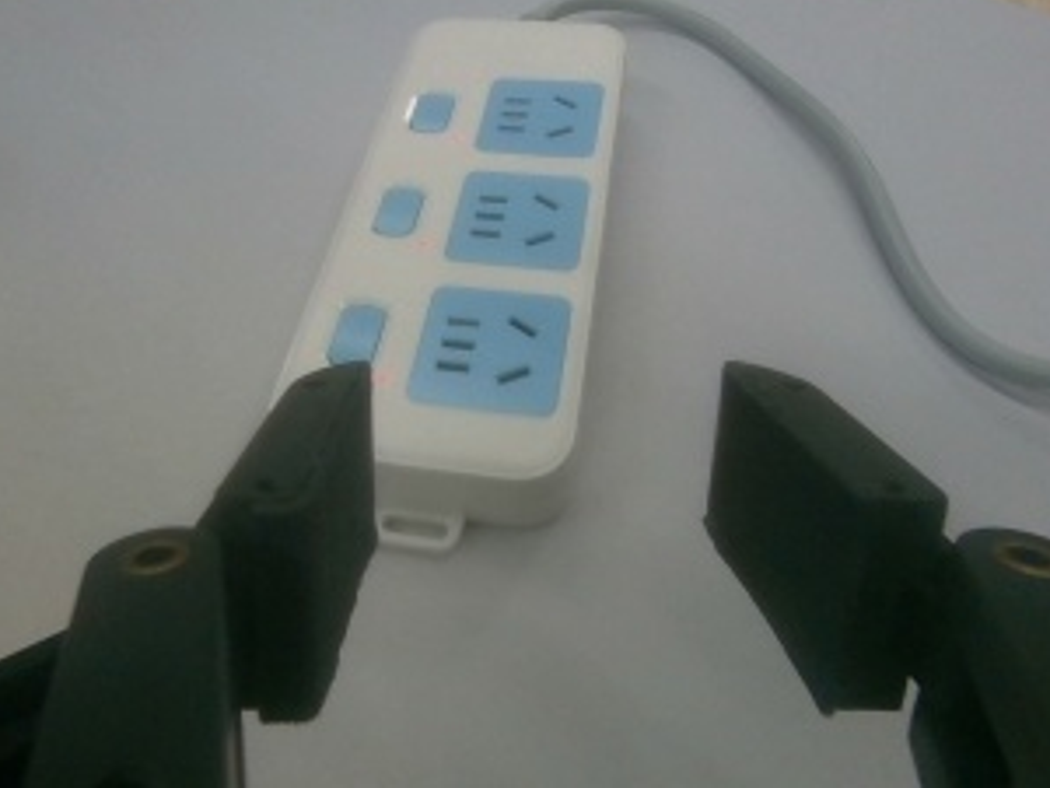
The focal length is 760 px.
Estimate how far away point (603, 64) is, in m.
0.235
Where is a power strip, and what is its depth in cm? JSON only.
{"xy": [449, 302], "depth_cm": 18.8}
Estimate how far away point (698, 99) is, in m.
0.269
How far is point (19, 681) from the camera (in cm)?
6.3
